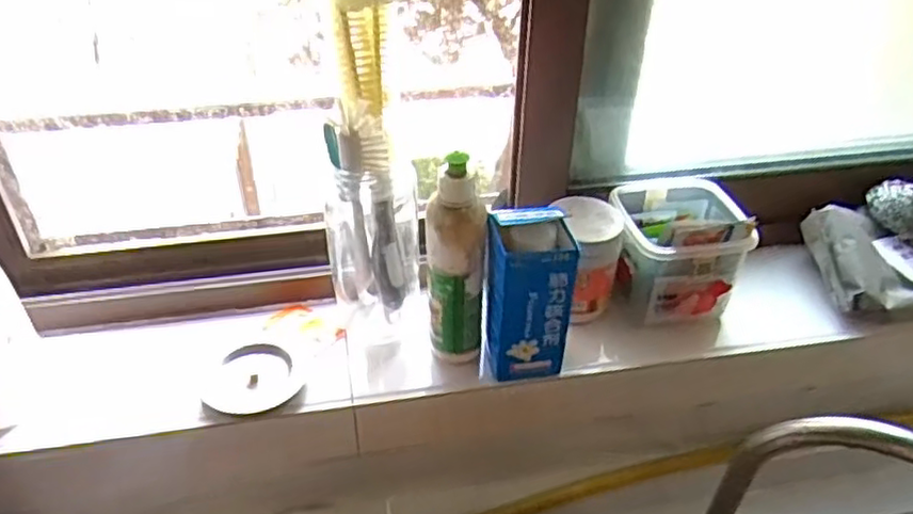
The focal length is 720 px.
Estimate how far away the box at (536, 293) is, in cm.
55.0
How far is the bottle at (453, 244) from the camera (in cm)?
54.9
